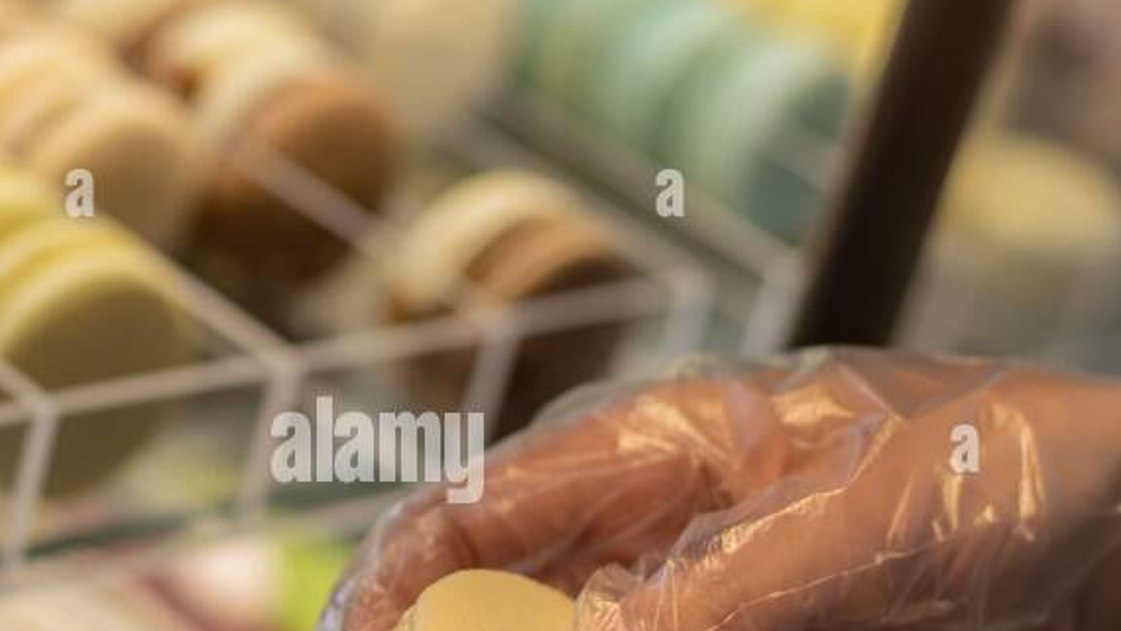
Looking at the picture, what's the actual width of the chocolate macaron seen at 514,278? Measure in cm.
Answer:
approximately 5.2 centimeters
